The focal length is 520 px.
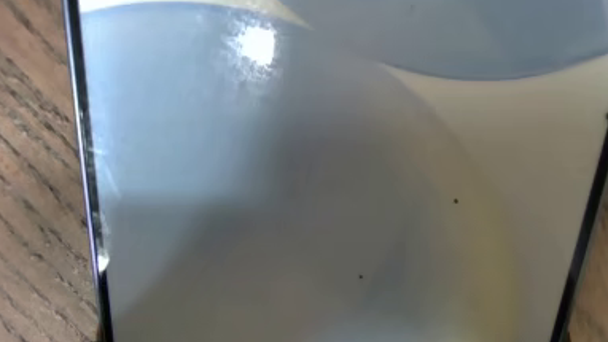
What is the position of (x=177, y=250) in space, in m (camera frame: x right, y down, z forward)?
(-0.019, 0.012, 0.078)

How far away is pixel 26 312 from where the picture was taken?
0.321 feet

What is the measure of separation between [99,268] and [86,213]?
0.044ft

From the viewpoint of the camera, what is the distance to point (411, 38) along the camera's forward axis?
0.215 ft

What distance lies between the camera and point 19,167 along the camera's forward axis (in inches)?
3.49

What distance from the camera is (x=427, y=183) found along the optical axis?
72 millimetres

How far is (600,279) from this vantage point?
8.8 cm

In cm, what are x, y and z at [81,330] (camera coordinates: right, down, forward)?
(-4.2, 3.0, 9.8)

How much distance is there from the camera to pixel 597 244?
86mm

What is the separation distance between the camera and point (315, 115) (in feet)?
0.230

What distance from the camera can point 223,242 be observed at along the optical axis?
0.077m

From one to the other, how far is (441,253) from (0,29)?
75 mm

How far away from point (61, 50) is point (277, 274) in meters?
0.048

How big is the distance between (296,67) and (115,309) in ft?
0.157

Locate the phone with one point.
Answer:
(350, 190)
